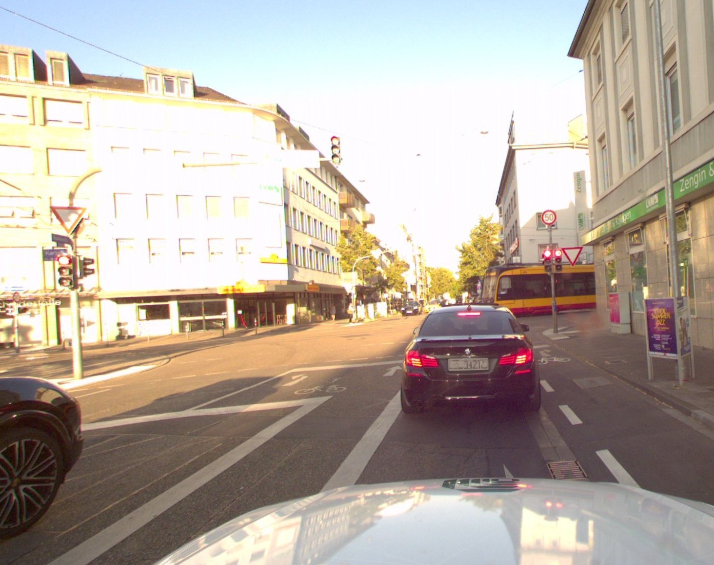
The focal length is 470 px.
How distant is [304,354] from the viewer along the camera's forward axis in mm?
15324

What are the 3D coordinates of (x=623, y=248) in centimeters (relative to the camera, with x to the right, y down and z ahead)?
(858, -114, 1384)

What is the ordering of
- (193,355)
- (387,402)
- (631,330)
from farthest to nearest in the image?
1. (193,355)
2. (631,330)
3. (387,402)

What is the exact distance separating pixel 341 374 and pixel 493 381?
577 cm

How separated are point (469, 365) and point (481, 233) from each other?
146 ft

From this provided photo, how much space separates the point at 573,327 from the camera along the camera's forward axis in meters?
18.2

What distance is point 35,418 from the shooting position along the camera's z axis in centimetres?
432

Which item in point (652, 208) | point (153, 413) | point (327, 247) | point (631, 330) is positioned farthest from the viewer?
point (327, 247)

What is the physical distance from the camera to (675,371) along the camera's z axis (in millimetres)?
6073

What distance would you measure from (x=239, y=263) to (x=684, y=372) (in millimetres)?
34183

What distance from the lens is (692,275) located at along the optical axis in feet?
29.9

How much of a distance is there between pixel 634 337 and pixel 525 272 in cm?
1724

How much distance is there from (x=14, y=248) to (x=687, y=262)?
127ft

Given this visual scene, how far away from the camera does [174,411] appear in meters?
7.80

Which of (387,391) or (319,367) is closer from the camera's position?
(387,391)

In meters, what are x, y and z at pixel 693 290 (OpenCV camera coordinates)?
(7.43, 0.16, 9.10)

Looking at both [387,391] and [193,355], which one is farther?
[193,355]

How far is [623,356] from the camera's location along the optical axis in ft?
29.6

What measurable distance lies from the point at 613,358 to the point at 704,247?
10.2 ft

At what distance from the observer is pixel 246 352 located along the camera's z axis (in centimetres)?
1816

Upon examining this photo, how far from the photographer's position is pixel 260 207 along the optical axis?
38406 millimetres

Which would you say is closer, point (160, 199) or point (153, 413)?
point (153, 413)

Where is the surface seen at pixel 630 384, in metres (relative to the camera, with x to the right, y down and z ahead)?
(4.29, 1.58, 6.66)
